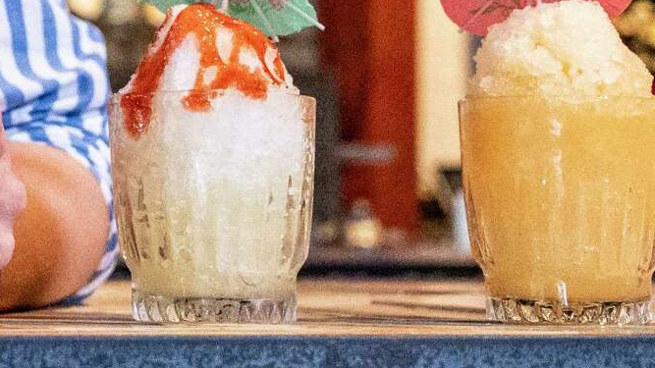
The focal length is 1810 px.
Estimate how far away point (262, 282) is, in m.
0.733
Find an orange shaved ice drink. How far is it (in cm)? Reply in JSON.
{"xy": [212, 175], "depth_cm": 73.4}
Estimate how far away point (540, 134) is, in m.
0.733
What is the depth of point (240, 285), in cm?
73.1
